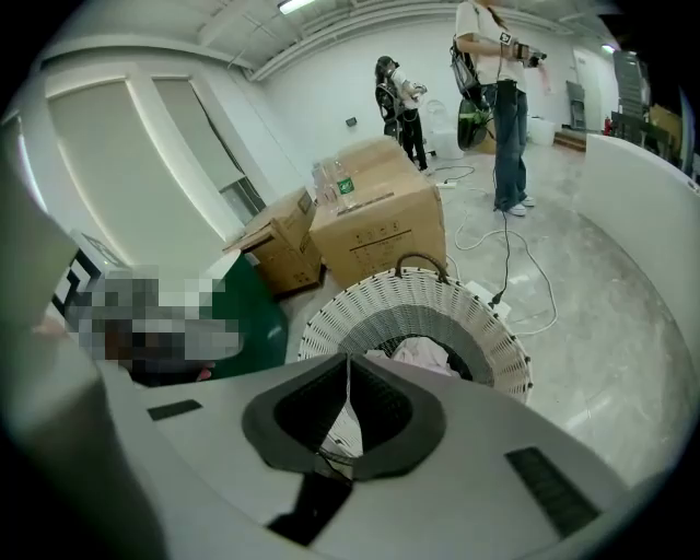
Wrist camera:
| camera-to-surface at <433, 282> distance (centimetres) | 34.5 |
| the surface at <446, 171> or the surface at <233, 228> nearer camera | surface at <233, 228> |
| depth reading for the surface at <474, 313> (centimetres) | 27.5 |
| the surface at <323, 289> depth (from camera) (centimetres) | 106.0 |
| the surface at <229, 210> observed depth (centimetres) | 114.8 |
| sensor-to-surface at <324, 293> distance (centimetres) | 102.4 |
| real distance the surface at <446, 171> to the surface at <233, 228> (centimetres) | 238.1 |
